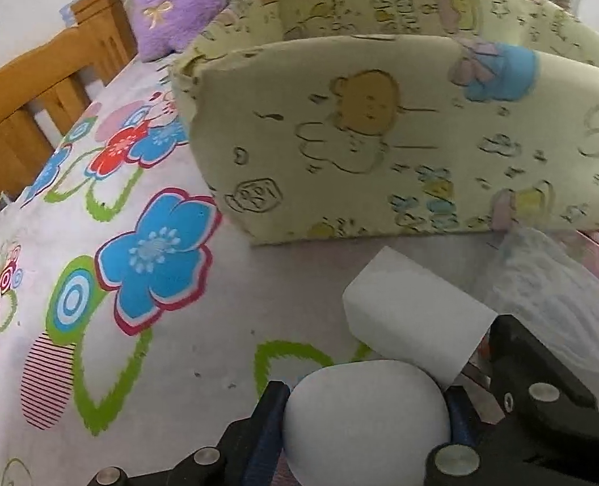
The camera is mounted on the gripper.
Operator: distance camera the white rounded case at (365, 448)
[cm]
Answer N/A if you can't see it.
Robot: 8.8 centimeters
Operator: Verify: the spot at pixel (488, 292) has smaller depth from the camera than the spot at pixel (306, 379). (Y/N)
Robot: N
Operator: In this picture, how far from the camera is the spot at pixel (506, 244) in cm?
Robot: 14.3 centimeters
